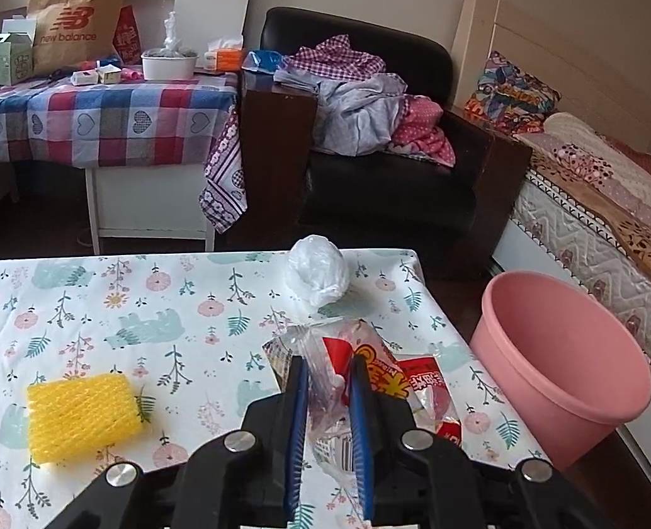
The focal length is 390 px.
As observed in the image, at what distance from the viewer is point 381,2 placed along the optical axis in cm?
137.3

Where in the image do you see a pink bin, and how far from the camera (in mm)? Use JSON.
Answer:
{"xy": [560, 366], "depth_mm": 443}

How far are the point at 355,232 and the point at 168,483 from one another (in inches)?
41.50

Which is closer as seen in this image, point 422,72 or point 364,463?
point 364,463

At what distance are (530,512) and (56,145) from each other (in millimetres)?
1087

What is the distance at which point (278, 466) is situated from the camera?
72mm

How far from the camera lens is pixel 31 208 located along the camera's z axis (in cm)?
120.1

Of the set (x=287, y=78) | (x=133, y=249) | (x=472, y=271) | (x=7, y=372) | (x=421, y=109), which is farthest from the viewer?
(x=472, y=271)

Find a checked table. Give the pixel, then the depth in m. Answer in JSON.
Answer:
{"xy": [81, 121], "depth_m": 0.776}

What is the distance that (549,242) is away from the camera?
108.8cm

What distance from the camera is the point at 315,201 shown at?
3.300 ft

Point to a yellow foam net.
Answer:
(84, 417)

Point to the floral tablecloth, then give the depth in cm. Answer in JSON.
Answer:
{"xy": [81, 310], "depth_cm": 29.1}

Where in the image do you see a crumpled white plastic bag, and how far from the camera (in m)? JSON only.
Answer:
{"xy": [317, 275], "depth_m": 0.342}

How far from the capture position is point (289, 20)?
1245mm

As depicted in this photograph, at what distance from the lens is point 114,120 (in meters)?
0.81

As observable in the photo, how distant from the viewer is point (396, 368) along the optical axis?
0.13 meters

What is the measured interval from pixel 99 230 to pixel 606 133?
2649 mm

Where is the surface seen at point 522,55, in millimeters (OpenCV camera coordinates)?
(922, -989, 1466)

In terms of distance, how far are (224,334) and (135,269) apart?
11.2cm

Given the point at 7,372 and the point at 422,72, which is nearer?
the point at 7,372

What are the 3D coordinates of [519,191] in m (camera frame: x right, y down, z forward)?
(0.663, -0.253, 1.194)
